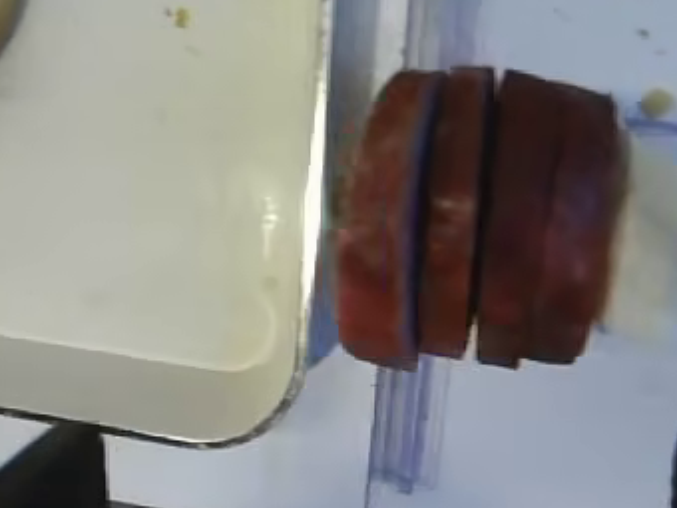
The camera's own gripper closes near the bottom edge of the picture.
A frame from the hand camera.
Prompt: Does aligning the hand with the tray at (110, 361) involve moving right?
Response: no

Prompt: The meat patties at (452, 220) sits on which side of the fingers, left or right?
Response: right

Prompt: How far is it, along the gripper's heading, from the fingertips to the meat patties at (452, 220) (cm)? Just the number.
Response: 7.2

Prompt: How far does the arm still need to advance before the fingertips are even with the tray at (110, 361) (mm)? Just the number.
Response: 140

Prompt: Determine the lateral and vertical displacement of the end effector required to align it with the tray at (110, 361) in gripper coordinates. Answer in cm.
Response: 7.7 to the left, 5.9 down

